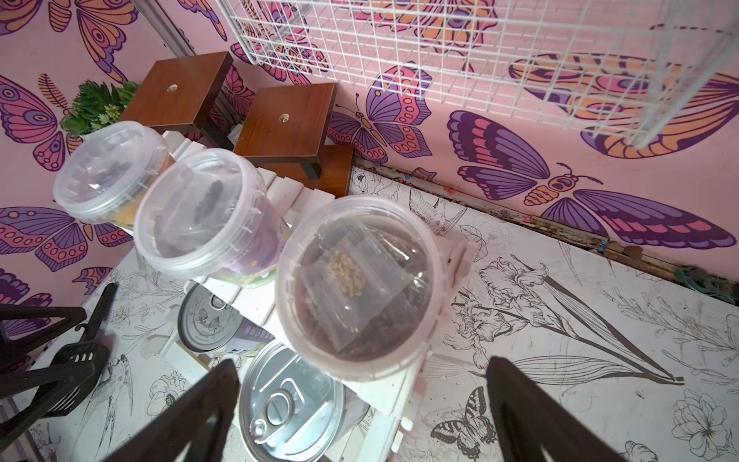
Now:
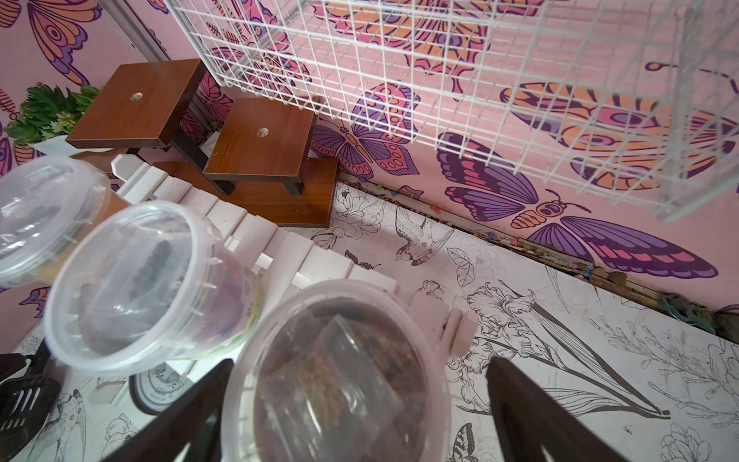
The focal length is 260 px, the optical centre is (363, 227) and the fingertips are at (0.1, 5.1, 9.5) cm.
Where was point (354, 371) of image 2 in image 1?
[373, 260]
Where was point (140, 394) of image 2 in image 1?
[187, 336]
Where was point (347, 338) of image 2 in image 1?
[367, 238]
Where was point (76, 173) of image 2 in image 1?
[144, 135]
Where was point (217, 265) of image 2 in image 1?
[261, 198]
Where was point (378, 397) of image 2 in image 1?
[392, 275]
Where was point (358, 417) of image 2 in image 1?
[376, 288]
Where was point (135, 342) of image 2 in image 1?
[201, 247]
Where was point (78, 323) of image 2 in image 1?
[156, 242]
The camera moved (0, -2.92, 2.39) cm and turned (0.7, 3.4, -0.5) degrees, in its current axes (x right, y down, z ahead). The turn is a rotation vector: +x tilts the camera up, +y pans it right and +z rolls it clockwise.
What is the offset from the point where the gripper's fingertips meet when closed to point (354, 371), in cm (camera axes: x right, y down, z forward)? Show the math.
In image 1: (373, 260)
Lens distortion: small
With the camera's turn undone = (373, 260) rotated by (-0.7, -3.4, 0.5) degrees = (357, 263)
Disparity in y = 263 - 371 = -108 px
Pixels from centre = 263 - 227 = 36 px
Depth = (focal length * move down - pixels from centre * move ahead) / disparity = (260 * (-2.92) - 36 * 2.39) / (-108) = (-759.2 - 86.04) / (-108) = -845.24 / (-108) = 7.8 cm
Right of the camera ~ -0.3 cm
Down from the camera ~ 4.1 cm
Offset = (right, down, depth) - fingertips = (-0.3, 4.1, 7.8) - (0.1, 5.1, 9.5) = (-0.4, -1.0, -1.7) cm
Between the fingers? maybe
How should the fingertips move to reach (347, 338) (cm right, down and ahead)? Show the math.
In image 1: (367, 238)
Lens distortion: small
With the camera's turn undone = (367, 238) rotated by (-0.7, -3.4, 0.5) degrees = (351, 241)
Disparity in y = 241 - 338 = -97 px
Pixels from centre = 241 - 227 = 14 px
Depth = (focal length * move down - pixels from centre * move ahead) / disparity = (260 * (-2.92) - 14 * 2.39) / (-97) = (-759.2 - 33.46) / (-97) = -792.66 / (-97) = 8.2 cm
Right of the camera ~ -0.5 cm
Down from the camera ~ 3.3 cm
Offset = (right, down, depth) - fingertips = (-0.5, 3.3, 8.2) - (0.1, 5.1, 9.5) = (-0.6, -1.8, -1.3) cm
Between the fingers? no
